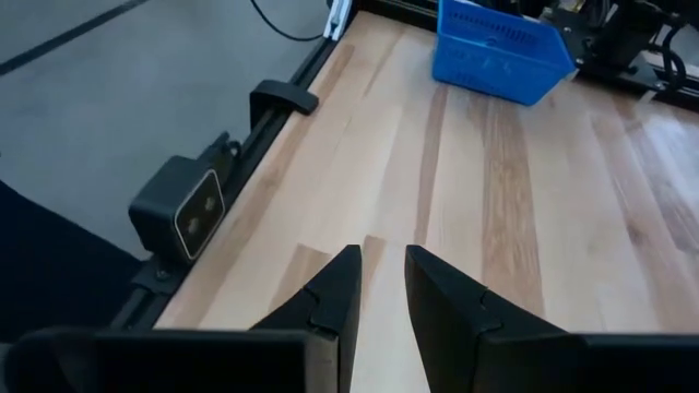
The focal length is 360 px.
**Question:** which is nearer, the point at x=372, y=120 or the point at x=295, y=165
**Answer:** the point at x=295, y=165

**Question:** Determine whether the point at x=445, y=98 is positioned at a distance of less than 100 centimetres from the camera.
**Answer:** yep

**Question:** Does the gap between the lens and the point at x=197, y=271 exceed 40 centimetres?
**Answer:** nope

**Question:** Which object lies further away from the lens, the point at x=618, y=319 or the point at x=182, y=78?
**Answer:** the point at x=182, y=78

